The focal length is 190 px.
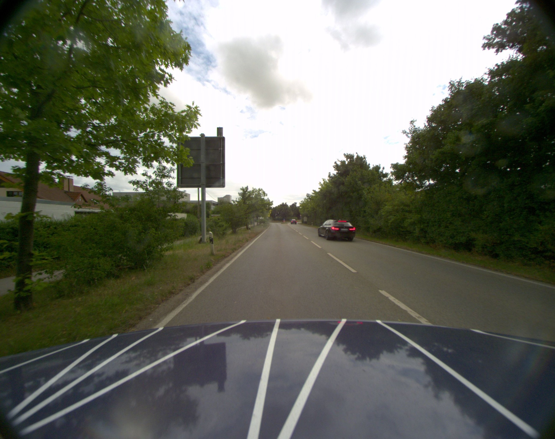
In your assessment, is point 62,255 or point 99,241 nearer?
point 62,255

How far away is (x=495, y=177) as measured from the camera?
696 centimetres

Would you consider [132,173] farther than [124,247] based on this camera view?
No

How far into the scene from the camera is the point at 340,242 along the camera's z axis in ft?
39.7

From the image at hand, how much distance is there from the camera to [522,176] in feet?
20.4

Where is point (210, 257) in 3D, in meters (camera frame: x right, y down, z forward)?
(-2.69, 1.39, 7.67)

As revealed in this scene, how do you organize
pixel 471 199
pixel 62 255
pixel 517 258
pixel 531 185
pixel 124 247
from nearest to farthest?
pixel 62 255 → pixel 124 247 → pixel 531 185 → pixel 517 258 → pixel 471 199

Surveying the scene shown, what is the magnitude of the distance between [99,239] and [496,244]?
12922mm

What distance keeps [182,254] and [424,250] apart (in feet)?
36.2

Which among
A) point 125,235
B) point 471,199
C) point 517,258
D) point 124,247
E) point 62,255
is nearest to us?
point 62,255

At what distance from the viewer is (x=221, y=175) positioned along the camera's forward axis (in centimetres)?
1350

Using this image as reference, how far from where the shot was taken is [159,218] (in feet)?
20.9

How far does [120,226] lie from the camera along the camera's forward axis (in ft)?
17.7

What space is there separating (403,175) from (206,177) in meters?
12.4

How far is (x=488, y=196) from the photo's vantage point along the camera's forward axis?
740 cm

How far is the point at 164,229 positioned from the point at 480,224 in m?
11.6

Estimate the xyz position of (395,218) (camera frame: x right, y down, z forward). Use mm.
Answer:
(7049, -187, 11754)

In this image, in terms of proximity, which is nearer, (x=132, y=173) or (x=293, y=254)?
(x=132, y=173)

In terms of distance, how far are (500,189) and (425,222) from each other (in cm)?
378

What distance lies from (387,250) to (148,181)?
10.3 metres

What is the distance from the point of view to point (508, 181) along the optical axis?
6605 millimetres

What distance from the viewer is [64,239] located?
4.89m

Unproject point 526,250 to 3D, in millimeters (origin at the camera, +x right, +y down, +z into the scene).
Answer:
(8140, 936, 6406)
